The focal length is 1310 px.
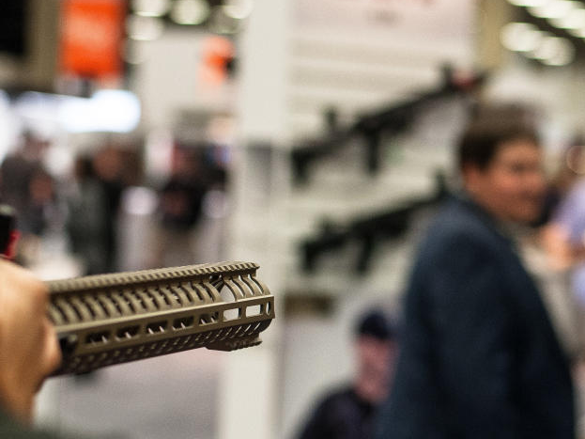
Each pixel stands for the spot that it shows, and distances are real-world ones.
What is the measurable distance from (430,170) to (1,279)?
4634 millimetres

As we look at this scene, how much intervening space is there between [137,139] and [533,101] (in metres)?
5.89

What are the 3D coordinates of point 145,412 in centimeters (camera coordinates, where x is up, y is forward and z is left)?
(-120, 821, 92)

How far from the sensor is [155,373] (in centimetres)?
989

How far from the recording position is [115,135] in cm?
1759

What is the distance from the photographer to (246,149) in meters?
5.18

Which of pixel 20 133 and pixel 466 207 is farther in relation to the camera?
pixel 20 133

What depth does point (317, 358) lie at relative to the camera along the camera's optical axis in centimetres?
523

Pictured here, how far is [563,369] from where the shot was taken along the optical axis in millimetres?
2924

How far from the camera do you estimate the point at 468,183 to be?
313cm

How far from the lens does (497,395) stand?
9.32ft

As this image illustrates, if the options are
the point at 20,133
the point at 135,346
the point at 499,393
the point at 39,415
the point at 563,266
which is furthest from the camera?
the point at 20,133

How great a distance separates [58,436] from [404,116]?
4610 mm

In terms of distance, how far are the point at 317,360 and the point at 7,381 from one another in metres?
4.42

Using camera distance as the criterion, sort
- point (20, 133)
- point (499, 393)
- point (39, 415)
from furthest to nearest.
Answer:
point (20, 133) > point (39, 415) > point (499, 393)

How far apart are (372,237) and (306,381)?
63 centimetres

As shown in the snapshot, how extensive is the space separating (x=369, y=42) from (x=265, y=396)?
1474mm

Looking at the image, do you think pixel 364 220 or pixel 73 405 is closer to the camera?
pixel 364 220

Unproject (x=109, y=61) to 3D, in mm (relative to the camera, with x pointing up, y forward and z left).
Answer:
(1658, 14056, 1923)

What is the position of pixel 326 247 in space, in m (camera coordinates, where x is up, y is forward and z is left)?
(-0.11, 5.12, -0.13)

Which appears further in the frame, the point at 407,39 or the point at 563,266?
the point at 563,266

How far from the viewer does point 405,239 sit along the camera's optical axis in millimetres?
5299

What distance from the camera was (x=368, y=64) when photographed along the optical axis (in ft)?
17.5
